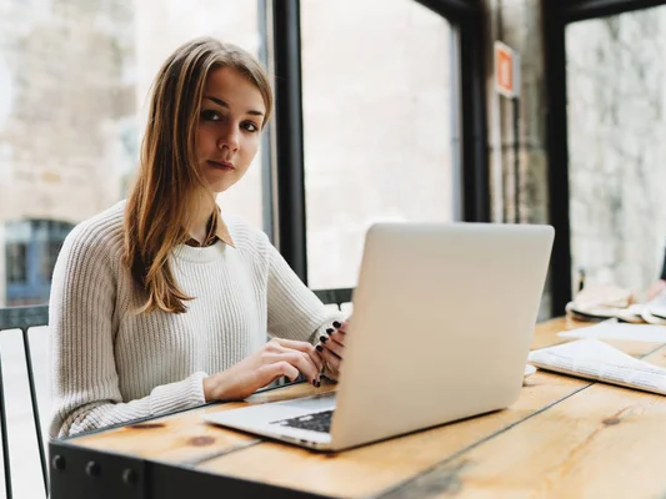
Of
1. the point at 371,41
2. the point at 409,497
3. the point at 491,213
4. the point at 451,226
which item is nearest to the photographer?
the point at 409,497

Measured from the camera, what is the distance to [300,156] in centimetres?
225

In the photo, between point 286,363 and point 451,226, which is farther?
point 286,363

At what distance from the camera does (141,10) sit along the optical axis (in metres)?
1.91

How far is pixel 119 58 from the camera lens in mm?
1854

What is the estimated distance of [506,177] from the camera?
3392 mm

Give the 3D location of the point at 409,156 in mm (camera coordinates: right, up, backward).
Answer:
(326, 398, -3124)

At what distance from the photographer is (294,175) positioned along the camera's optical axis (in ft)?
7.35

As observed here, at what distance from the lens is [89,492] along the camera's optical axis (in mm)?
760

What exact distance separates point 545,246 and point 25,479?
1309mm

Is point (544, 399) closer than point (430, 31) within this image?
Yes

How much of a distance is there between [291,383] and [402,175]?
1996mm

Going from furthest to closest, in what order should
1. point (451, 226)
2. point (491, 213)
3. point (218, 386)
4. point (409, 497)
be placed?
point (491, 213)
point (218, 386)
point (451, 226)
point (409, 497)

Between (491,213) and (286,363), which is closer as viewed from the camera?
(286,363)

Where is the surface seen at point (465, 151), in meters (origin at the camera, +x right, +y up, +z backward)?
(0.62, 0.46, -3.44)

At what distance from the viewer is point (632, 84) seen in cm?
391

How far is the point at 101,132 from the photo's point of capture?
5.93ft

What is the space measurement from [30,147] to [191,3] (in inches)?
26.5

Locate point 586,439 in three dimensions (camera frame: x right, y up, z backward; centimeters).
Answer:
(29, -22, -84)

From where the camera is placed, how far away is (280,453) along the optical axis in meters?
0.75

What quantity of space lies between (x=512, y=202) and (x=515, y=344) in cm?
252

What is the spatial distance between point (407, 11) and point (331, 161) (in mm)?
883

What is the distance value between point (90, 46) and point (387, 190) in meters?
1.44
